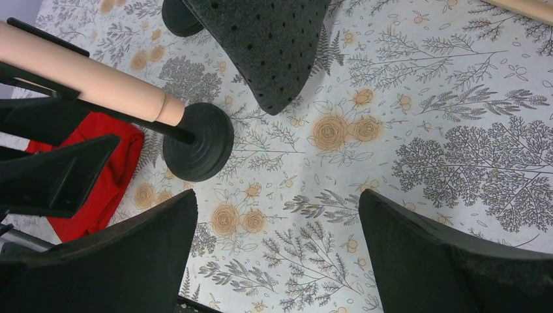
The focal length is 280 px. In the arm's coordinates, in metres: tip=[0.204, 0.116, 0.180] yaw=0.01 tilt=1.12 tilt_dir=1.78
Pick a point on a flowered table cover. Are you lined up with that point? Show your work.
Flowered table cover: pixel (415, 122)
Going straight down, the gripper lands at: (341, 207)
Error right in the picture: about 0.083 m
Error up in the picture: about 0.087 m
Picture right, in the arm's axes = (cos(yaw), sin(yaw)) = (cos(0.01), sin(0.01)) = (1.000, 0.010)
Picture up, in the arm's axes = (-sin(yaw), cos(yaw)) = (-0.010, 1.000)
Move = error right * picture right + error up * picture up = 0.083 * (1.000, 0.010) + 0.087 * (-0.010, 1.000) = (0.082, 0.088) m
Target = tip + move = (0.204, 0.116) + (0.082, 0.088) = (0.286, 0.204) m
Distance to move = sqrt(0.082^2 + 0.088^2) = 0.120 m
Lined up (within 0.02 m)? 0.120 >= 0.02, so no
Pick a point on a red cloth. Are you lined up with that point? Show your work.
Red cloth: pixel (98, 125)
Going straight down, the gripper lands at: (341, 207)
Error right in the picture: about -0.390 m
Error up in the picture: about 0.140 m
Picture right, in the arm's axes = (cos(yaw), sin(yaw)) = (cos(0.01), sin(0.01)) = (1.000, 0.010)
Picture up, in the arm's axes = (-sin(yaw), cos(yaw)) = (-0.010, 1.000)
Move = error right * picture right + error up * picture up = -0.390 * (1.000, 0.010) + 0.140 * (-0.010, 1.000) = (-0.391, 0.136) m
Target = tip + move = (0.204, 0.116) + (-0.391, 0.136) = (-0.187, 0.252) m
Distance to move = sqrt((-0.391)^2 + 0.136^2) = 0.414 m
Lined up (within 0.02 m)? 0.414 >= 0.02, so no
